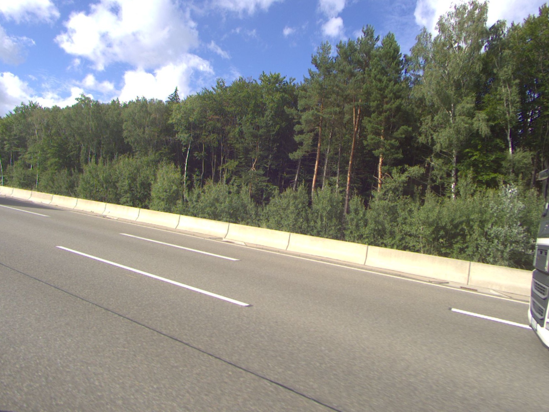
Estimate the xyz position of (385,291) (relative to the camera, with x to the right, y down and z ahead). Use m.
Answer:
(2.76, 2.05, 8.40)

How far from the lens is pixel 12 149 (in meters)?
76.3

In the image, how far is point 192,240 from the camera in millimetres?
14549

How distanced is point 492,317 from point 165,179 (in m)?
44.1

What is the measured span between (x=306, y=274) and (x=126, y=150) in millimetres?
61693

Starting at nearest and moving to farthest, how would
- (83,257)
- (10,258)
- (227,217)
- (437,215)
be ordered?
1. (10,258)
2. (83,257)
3. (437,215)
4. (227,217)

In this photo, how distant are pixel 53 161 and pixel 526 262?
220 ft

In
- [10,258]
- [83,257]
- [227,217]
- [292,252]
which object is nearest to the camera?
[10,258]

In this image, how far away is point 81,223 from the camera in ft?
51.0

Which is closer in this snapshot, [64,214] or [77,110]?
[64,214]

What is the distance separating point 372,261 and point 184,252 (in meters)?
7.10

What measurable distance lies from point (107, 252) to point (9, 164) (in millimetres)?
90140

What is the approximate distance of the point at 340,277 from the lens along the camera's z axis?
9.75m

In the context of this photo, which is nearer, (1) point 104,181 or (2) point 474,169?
(2) point 474,169

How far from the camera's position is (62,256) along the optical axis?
7.43 m

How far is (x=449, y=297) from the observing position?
8.99 meters

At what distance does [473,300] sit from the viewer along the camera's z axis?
8.89 metres

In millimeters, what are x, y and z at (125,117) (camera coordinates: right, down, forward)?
(-25168, -14393, 57478)

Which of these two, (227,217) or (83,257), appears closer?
(83,257)

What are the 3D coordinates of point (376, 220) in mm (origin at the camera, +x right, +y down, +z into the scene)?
(8631, 1161, 28711)

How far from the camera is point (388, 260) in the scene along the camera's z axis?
1290cm

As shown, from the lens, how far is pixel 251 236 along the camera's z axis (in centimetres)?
1624

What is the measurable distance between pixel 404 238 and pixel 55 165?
60497mm
